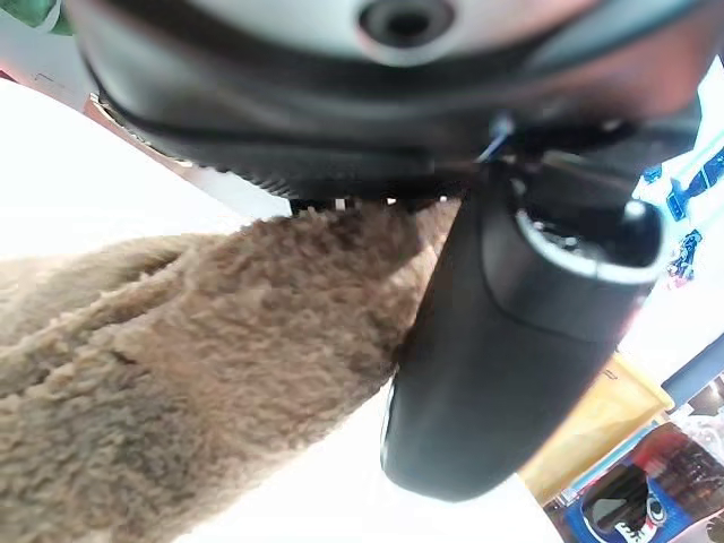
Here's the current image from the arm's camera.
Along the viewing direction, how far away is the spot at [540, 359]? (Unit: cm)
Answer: It's roughly 6.0 centimetres from the lens.
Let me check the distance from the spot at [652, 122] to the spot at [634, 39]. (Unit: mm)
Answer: My estimate is 16 millimetres.
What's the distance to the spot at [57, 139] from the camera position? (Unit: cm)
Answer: Roughly 17.1 centimetres.
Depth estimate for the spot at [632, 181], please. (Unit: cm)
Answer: Depth: 5.5 centimetres.
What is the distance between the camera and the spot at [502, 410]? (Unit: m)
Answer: Somewhere near 0.068 metres.
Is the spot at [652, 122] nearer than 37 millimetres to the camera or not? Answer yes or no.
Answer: no
